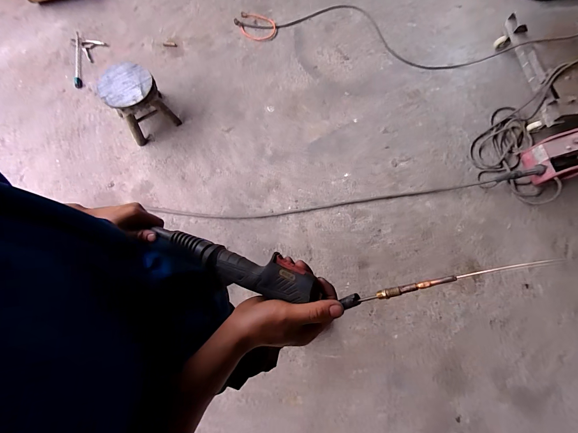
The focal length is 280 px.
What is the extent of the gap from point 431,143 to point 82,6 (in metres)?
2.451

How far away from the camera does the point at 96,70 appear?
5.720 ft

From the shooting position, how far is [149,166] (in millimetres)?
1585

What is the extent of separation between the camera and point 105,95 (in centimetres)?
137.4

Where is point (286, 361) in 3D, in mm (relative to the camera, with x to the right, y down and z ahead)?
(-11, 707, 1366)

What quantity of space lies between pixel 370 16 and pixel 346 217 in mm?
1571

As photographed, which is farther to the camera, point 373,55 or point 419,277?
point 373,55

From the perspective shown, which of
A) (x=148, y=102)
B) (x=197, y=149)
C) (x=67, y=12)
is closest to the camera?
(x=148, y=102)

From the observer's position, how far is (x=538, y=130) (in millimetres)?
1656

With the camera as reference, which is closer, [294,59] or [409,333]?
[409,333]

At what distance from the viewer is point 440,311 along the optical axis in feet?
4.708

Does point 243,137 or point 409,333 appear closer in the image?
point 409,333

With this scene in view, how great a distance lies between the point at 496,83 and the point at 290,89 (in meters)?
1.313

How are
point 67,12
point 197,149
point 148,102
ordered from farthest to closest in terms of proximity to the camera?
point 67,12
point 197,149
point 148,102

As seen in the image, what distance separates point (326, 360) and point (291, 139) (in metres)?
1.217

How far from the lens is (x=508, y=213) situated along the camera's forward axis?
1.606 metres

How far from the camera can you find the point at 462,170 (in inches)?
64.58

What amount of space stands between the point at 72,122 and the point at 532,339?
2867 millimetres

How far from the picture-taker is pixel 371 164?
1.634 m

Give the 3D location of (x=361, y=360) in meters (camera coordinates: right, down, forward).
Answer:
(0.348, 0.692, 1.353)

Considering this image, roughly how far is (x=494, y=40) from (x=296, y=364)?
2.400 metres

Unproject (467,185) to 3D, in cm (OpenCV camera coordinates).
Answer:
(100.7, -17.7, 158.4)

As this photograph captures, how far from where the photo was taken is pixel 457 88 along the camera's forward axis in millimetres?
1844
